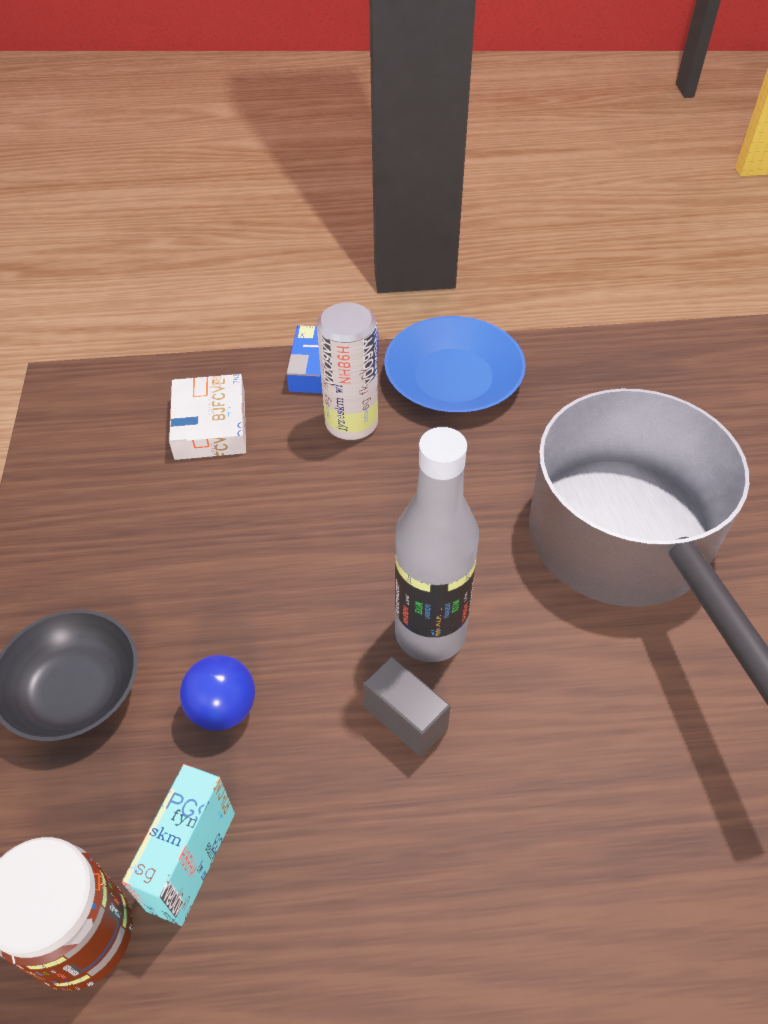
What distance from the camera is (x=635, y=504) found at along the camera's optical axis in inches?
32.18

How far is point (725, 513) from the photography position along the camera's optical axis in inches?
29.82

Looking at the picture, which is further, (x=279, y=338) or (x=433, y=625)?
(x=279, y=338)

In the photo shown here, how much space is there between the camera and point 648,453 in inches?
32.71

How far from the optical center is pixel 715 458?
772mm

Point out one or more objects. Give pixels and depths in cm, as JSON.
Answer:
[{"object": "ball", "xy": [217, 692], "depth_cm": 64.9}, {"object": "can", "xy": [348, 370], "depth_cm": 79.7}]

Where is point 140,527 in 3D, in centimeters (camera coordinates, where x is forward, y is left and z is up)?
(81.0, 22.3, -1.4)

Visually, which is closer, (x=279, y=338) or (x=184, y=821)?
(x=184, y=821)

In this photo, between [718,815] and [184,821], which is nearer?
[184,821]

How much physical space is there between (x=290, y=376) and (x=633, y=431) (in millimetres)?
342

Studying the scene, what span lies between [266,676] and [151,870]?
0.634 ft

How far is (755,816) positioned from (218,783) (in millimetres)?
387

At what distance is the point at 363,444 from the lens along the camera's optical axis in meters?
0.87

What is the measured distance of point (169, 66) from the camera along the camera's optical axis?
9.464 feet

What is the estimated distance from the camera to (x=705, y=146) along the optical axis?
2.56 metres

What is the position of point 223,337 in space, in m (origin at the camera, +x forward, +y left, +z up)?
(2.064, 0.375, 0.408)

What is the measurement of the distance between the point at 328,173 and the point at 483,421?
1.83 metres

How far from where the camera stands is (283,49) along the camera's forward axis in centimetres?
294.1
